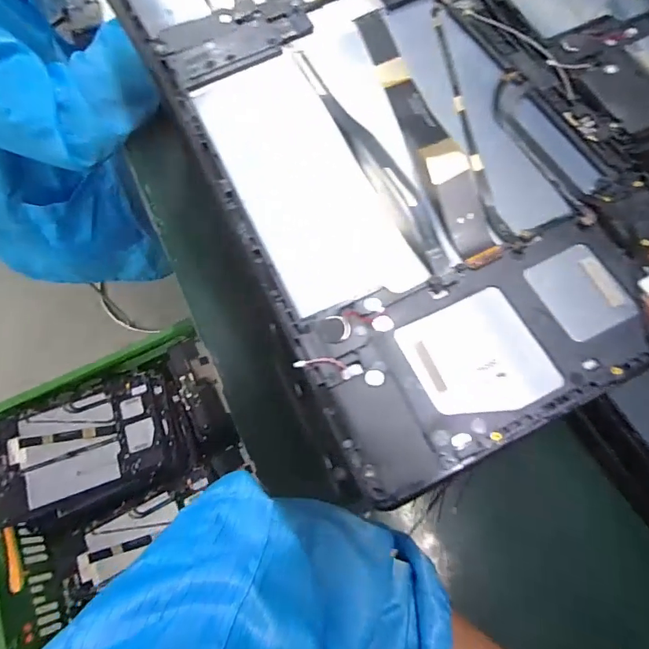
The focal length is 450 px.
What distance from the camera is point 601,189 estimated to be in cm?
17.2

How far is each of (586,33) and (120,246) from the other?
82.3 centimetres

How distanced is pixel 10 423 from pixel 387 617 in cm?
69.7

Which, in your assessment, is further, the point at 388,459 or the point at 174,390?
the point at 174,390

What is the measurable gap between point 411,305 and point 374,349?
0.02 metres

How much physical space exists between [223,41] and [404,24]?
88 mm

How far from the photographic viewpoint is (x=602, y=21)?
210mm

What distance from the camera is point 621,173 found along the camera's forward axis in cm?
17.3

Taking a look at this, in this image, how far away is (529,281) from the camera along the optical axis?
160mm

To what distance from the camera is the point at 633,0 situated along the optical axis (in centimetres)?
21.2

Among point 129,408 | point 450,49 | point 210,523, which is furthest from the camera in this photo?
point 129,408

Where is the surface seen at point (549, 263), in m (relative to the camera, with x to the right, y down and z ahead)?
(0.081, -0.022, 0.162)

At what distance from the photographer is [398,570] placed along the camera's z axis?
310 millimetres

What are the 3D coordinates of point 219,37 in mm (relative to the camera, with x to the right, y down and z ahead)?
(-51, -139, 210)

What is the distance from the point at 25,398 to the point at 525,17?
85.5 centimetres

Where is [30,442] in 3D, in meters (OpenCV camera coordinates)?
(-0.462, 0.184, 0.701)

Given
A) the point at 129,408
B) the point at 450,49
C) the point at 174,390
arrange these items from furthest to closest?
the point at 174,390
the point at 129,408
the point at 450,49

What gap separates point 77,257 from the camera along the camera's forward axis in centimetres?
84.8

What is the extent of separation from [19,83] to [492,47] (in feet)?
1.64

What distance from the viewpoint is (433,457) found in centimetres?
14.2

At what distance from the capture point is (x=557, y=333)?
0.502 ft

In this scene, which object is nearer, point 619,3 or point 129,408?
point 619,3

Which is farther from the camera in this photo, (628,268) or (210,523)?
(210,523)
